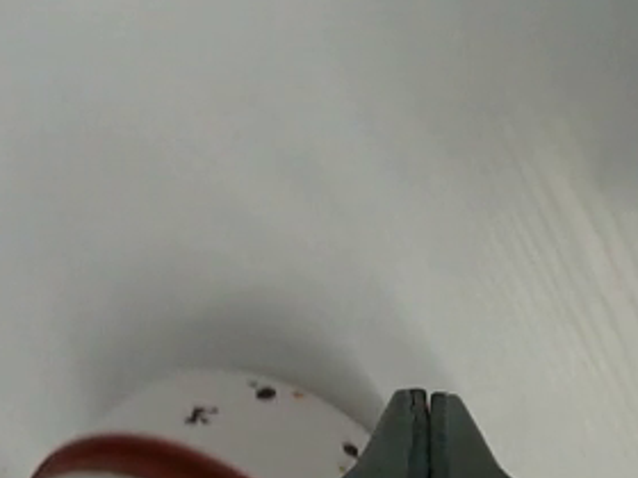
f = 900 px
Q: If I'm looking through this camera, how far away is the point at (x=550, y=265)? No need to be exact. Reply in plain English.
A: Somewhere near 7 inches.
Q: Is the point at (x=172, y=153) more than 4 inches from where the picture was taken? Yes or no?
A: Yes.
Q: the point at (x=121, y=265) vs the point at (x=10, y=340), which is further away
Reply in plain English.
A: The point at (x=10, y=340).
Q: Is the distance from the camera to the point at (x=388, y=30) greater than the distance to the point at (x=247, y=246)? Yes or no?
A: No.
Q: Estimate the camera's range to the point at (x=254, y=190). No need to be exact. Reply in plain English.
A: Close to 9 inches.
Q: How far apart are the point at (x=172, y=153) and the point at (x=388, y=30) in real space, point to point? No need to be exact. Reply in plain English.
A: Just about 3 inches.
